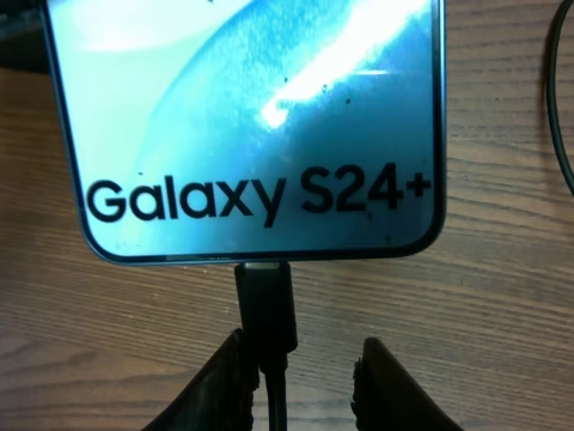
Prompt: Estimate the distance between the camera and the phone @ (254, 120). (in cm) Format: JSON
Response: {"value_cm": 7.3}

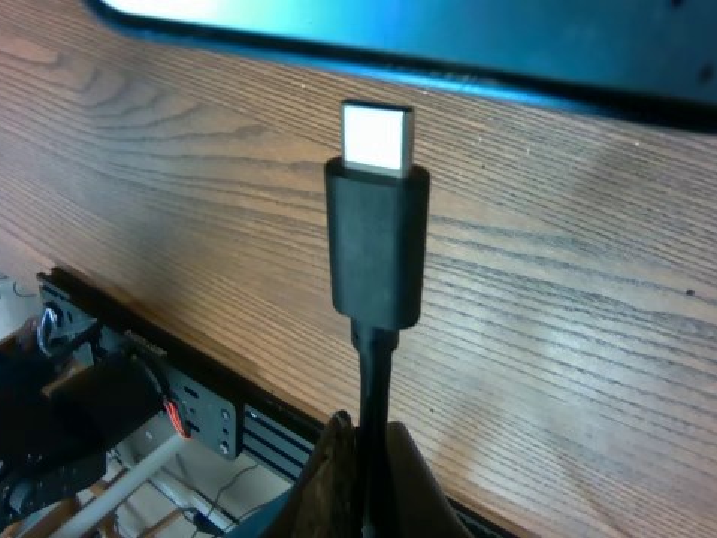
Prompt: Estimate the distance between the camera and the charger @ (378, 239). (in cm) Format: JSON
Response: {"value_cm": 7.3}

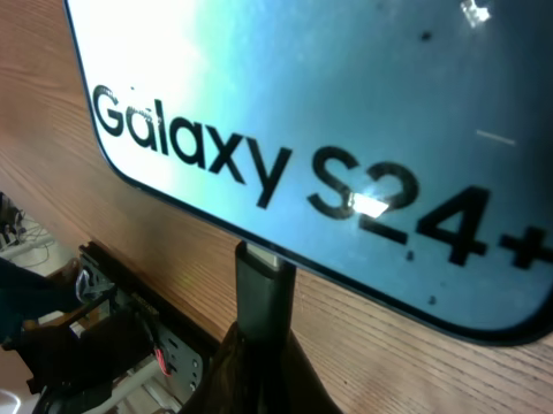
Prompt: Estimate the distance between the camera and the charger @ (262, 293). (in cm) Format: JSON
Response: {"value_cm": 7.8}

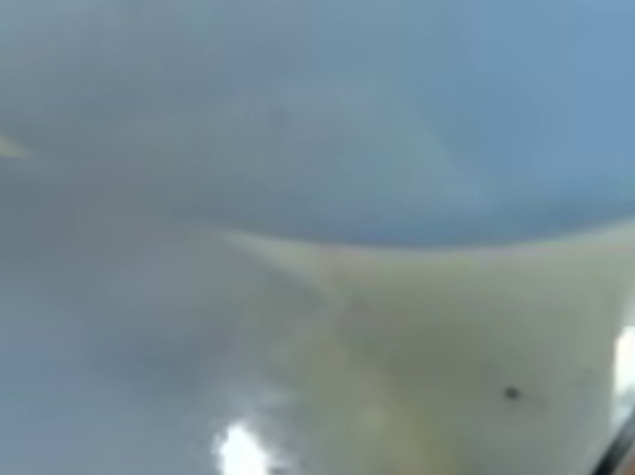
Prompt: Estimate the distance between the camera and the screen @ (144, 295). (in cm) Format: JSON
Response: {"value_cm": 5.7}

